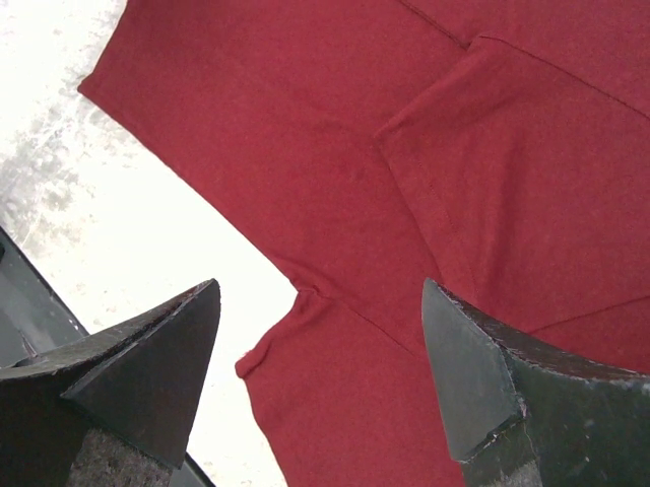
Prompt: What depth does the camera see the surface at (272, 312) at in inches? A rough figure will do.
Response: roughly 14 in

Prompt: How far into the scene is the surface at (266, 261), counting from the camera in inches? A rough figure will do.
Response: roughly 14 in

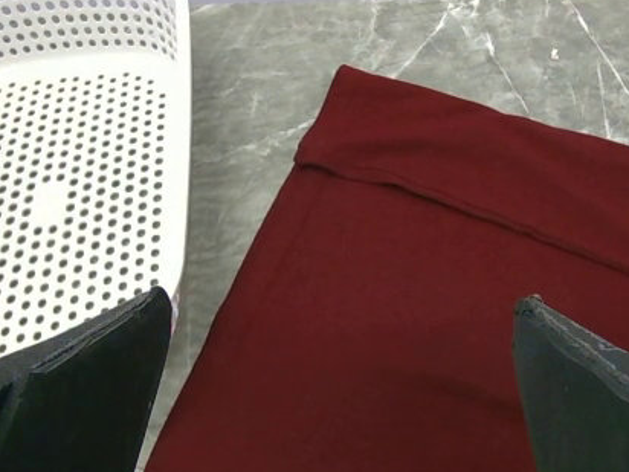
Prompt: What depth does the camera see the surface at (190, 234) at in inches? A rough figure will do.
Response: roughly 18 in

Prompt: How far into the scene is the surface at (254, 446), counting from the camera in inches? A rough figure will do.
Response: roughly 14 in

